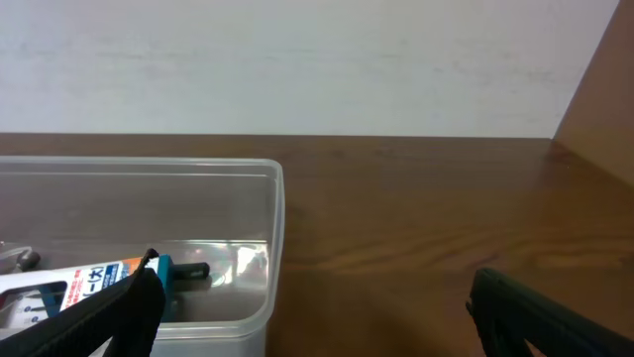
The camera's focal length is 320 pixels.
Prompt: Left of the end effector or right of it, where's the container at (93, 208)?
Response: left

Prompt: Is the gripper going to be short of the container even after moving 51 centimetres in the direction it points?
Response: nope

